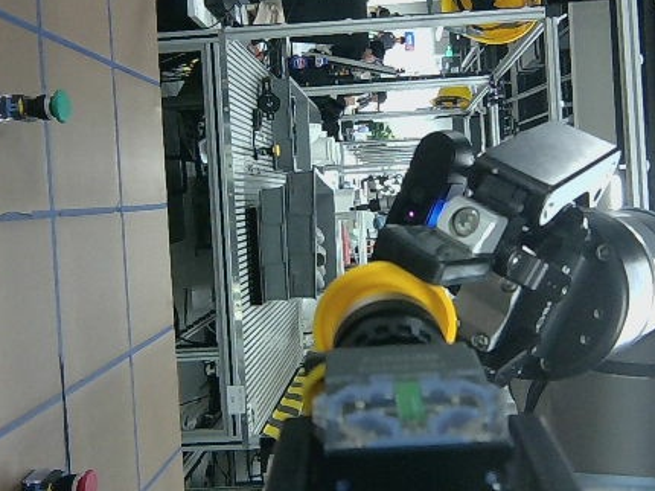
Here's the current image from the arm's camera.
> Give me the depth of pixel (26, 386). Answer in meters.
The depth is 0.867 m.
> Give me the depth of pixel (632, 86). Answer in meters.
The depth is 1.277 m.
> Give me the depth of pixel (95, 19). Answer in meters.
The depth is 1.095 m.
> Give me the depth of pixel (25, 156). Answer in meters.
The depth is 0.884 m.
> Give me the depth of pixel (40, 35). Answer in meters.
The depth is 0.931 m.
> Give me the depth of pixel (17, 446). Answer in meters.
The depth is 0.843 m.
